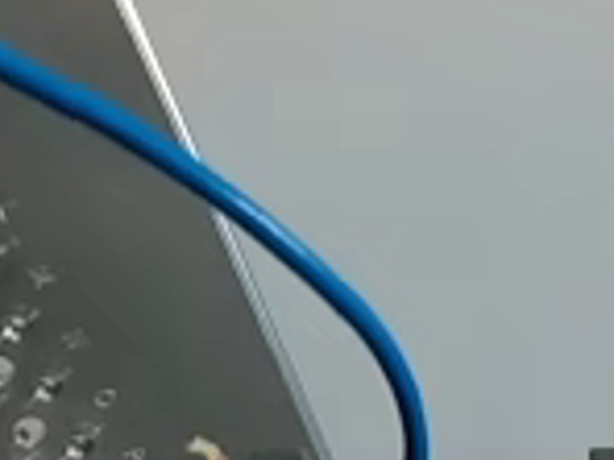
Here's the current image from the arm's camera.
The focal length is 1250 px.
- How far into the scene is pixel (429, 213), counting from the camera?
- Roughly 94.8 centimetres
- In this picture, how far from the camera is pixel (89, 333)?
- Roughly 35.9 centimetres
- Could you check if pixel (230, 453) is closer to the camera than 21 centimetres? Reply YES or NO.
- NO
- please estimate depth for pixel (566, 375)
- Roughly 105.7 centimetres
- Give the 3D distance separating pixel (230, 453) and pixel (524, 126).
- Roughly 62.6 centimetres
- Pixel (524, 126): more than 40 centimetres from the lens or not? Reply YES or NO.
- YES
